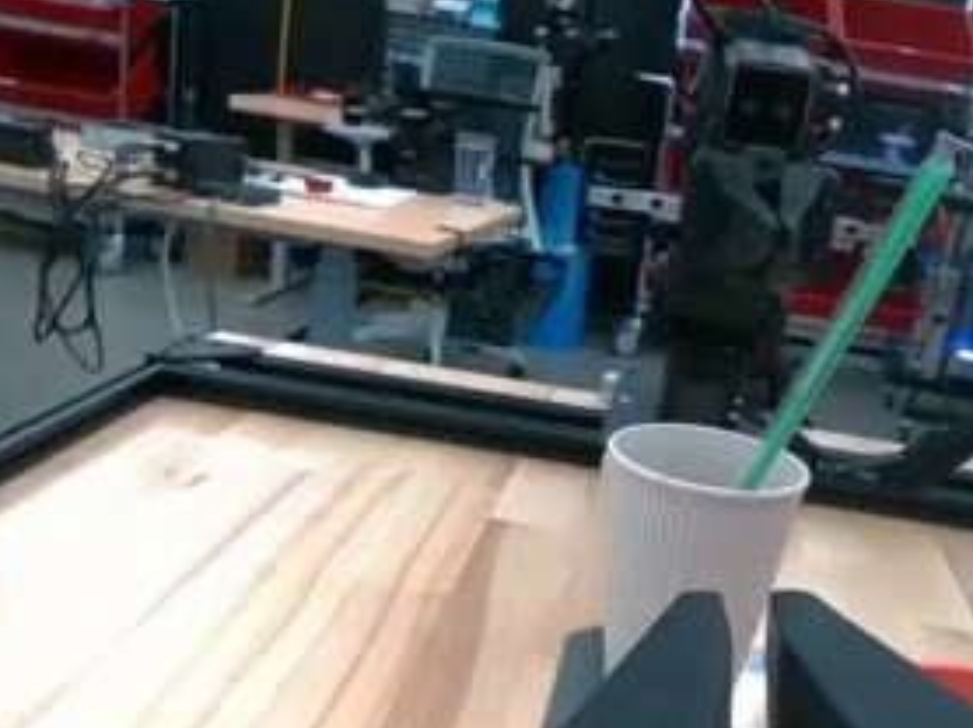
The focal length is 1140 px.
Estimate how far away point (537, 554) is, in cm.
61.8
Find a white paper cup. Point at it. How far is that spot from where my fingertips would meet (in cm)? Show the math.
Where the fingertips would meet: pixel (754, 654), depth ≈ 11.0 cm
White paper cup: pixel (698, 533), depth ≈ 44.0 cm
Ahead = object depth − fingertip depth = 44.0 − 11.0 = 33.0 cm
Right of the fingertips ≈ 0.9 cm
Down from the fingertips ≈ 1.1 cm
Distance = √(ahead² + right² + down²) = √(33.0² + 0.9² + 1.1²) = 33.0 cm
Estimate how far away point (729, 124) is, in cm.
59.4
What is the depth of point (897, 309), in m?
4.766
